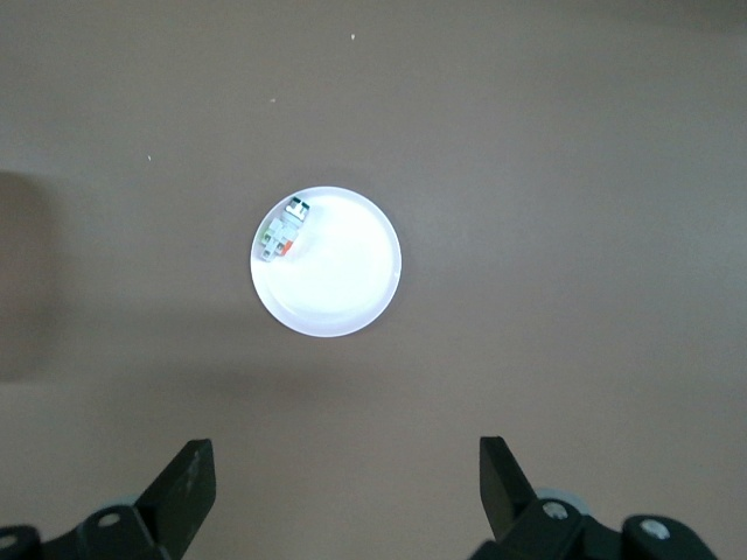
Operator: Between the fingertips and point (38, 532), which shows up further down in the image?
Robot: point (38, 532)
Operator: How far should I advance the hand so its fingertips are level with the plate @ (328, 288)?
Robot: about 0.410 metres
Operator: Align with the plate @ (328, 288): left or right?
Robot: left
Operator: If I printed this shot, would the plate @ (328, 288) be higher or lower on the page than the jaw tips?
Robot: higher
